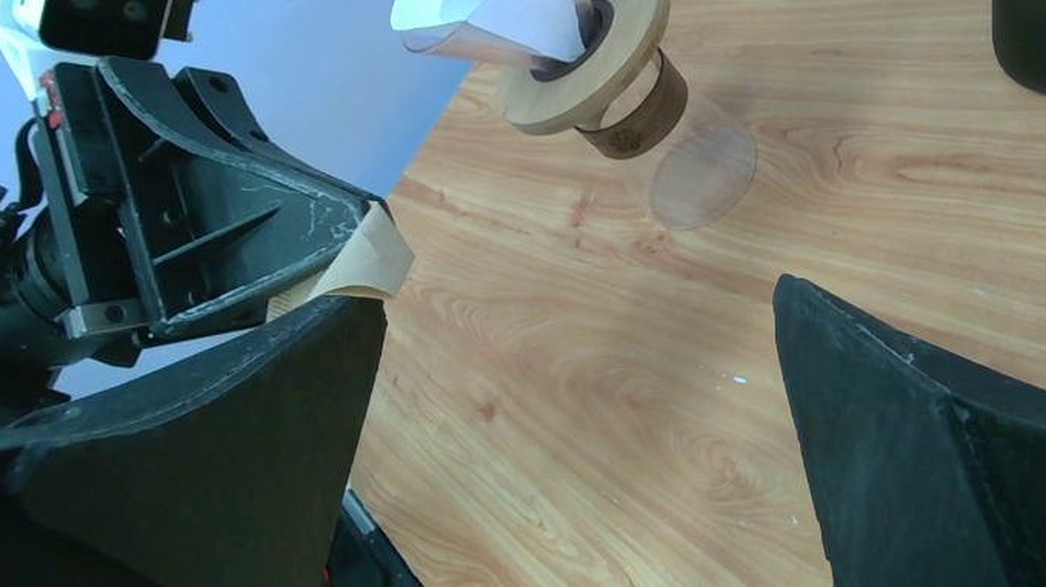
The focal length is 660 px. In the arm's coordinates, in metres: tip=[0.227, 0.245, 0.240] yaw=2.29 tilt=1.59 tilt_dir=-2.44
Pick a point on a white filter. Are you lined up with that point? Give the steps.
White filter: pixel (493, 3)
Spot straight below the gripper: (886, 530)
Offset right in the picture ≈ -0.051 m
Offset up in the picture ≈ 0.187 m
Picture right, in the arm's axes = (cos(yaw), sin(yaw)) = (cos(2.29), sin(2.29)) = (-0.659, 0.752)
Picture up, in the arm's axes = (-sin(yaw), cos(yaw)) = (-0.752, -0.659)
Move = offset right * picture right + offset up * picture up = -0.051 * (-0.659, 0.752) + 0.187 * (-0.752, -0.659) = (-0.107, -0.162) m
New position = tip + move = (0.227, 0.245) + (-0.107, -0.162) = (0.120, 0.083) m
Length of the move = sqrt((-0.107)^2 + (-0.162)^2) = 0.194 m
Lined up (within 0.02 m)? 0.194 >= 0.02, so no
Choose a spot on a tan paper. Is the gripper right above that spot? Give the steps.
Tan paper: pixel (366, 272)
Spot straight below the gripper: (886, 530)
Offset right in the picture ≈ -0.064 m
Offset up in the picture ≈ 0.030 m
Picture right, in the arm's axes = (cos(yaw), sin(yaw)) = (cos(2.29), sin(2.29)) = (-0.659, 0.752)
Picture up, in the arm's axes = (-sin(yaw), cos(yaw)) = (-0.752, -0.659)
Move = offset right * picture right + offset up * picture up = -0.064 * (-0.659, 0.752) + 0.030 * (-0.752, -0.659) = (0.020, -0.068) m
New position = tip + move = (0.227, 0.245) + (0.020, -0.068) = (0.247, 0.177) m
Length of the move = sqrt(0.020^2 + (-0.068)^2) = 0.071 m
Lined up (within 0.02 m)? 0.071 >= 0.02, so no
